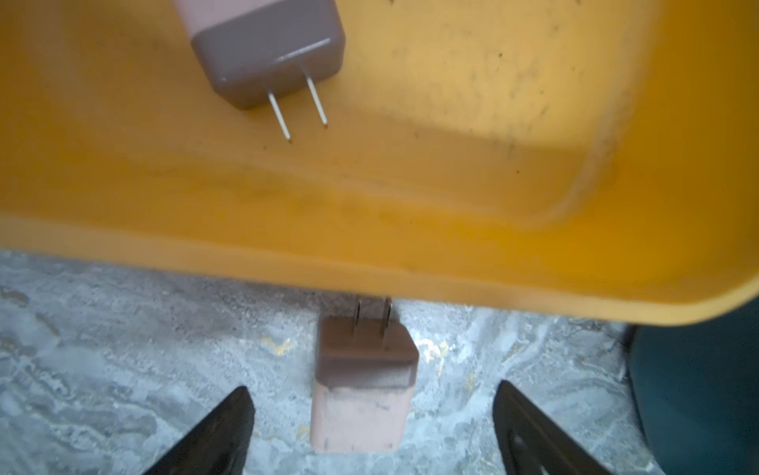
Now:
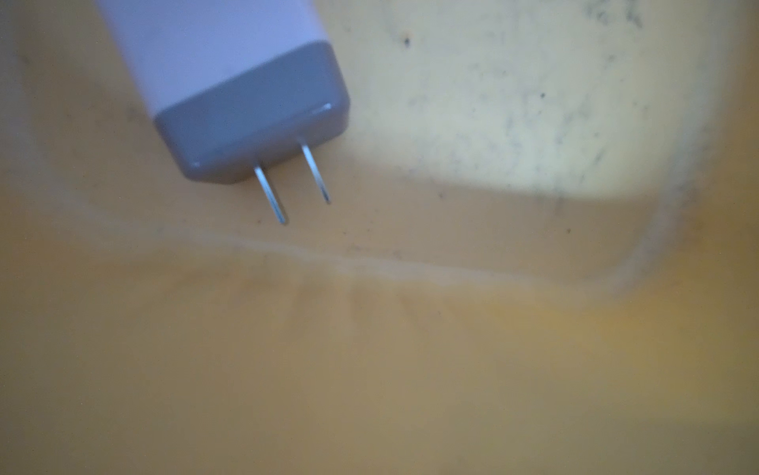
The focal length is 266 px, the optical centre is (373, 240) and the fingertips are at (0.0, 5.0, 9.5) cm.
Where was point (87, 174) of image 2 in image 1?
[117, 94]
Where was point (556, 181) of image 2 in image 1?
[508, 129]
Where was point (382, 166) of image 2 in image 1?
[369, 106]
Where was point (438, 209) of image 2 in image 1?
[414, 146]
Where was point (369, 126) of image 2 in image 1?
[359, 70]
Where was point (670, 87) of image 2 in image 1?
[601, 56]
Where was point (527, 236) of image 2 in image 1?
[485, 173]
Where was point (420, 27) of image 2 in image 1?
out of view
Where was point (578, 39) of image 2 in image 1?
[530, 10]
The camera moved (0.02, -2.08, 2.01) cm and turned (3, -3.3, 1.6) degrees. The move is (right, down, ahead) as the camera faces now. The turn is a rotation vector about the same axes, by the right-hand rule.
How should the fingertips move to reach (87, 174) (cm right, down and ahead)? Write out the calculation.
Same point in image 1: (117, 94)
Lens distortion: small
Without the rotation = (117, 94) rotated by (-3, 3.3, -1.6) degrees = (147, 125)
Disparity in x = 147 - 87 = 60 px
Pixels from centre = 147 - 373 = -226 px
Depth = (focal length * move right - pixels from centre * move ahead) / disparity = (266 * 0.02 - (-226) * 2.01) / 60 = (5.32 - (-454.26)) / 60 = 459.58 / 60 = 7.7 cm
Right of the camera = (x - centre x) * depth / focal length = (87 - 373) * 7.7 / 266 = -8.3 cm
Down from the camera = (y - centre y) * depth / focal length = (174 - 240) * 7.7 / 266 = -1.9 cm
Offset = (right, down, depth) - fingertips = (-8.3, -1.9, 7.7) - (0.0, 5.0, 9.5) = (-8.3, -6.9, -1.8) cm
Between the fingers? no
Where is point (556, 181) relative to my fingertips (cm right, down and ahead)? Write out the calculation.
Same point in image 1: (508, 129)
Lens distortion: small, but non-square pixels can throw off triangulation
Depth by eye ~ 8.9 cm
Right of the camera = (x - centre x) * depth / focal length = (556 - 373) * 8.9 / 266 = 6.1 cm
Down from the camera = (y - centre y) * depth / focal length = (181 - 240) * 8.9 / 266 = -2.0 cm
Offset = (right, down, depth) - fingertips = (6.1, -2.0, 8.9) - (0.0, 5.0, 9.5) = (6.1, -7.0, -0.6) cm
Between the fingers? no
